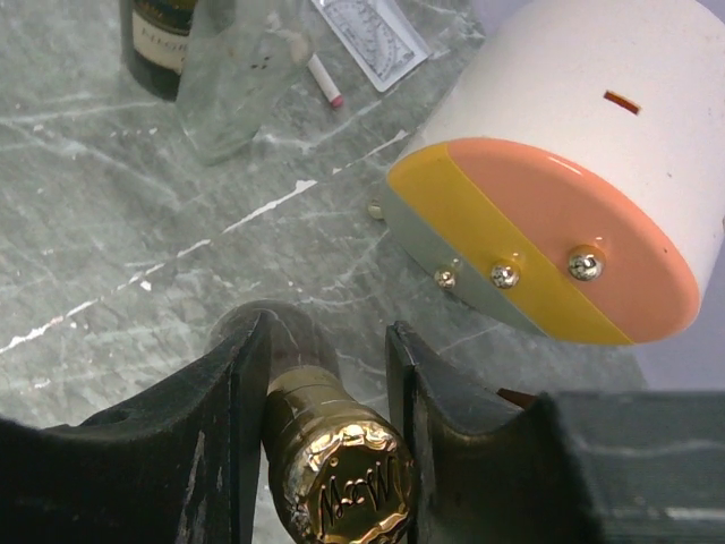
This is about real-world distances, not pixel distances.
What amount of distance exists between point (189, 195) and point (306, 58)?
0.643 ft

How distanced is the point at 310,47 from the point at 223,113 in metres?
0.081

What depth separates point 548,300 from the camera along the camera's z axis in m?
0.386

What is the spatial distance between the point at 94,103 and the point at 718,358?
0.676m

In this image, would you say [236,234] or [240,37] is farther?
[236,234]

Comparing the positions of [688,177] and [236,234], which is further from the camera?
[236,234]

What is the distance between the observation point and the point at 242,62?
0.818 ft

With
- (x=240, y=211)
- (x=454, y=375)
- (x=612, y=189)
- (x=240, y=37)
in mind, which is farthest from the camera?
(x=240, y=211)

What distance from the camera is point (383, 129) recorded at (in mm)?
497

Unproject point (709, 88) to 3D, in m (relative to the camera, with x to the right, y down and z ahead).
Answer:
(0.218, -0.115, 0.310)

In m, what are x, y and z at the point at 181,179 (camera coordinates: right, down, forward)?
(-0.154, -0.078, 0.412)

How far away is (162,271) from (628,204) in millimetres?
340

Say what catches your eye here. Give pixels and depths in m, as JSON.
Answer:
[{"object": "paper tag", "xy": [368, 40], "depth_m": 0.491}]

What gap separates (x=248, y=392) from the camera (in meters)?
0.103

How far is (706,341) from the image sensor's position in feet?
1.811

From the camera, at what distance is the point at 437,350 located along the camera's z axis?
1.668ft

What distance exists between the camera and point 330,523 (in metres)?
0.094

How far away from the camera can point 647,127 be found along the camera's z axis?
0.939ft
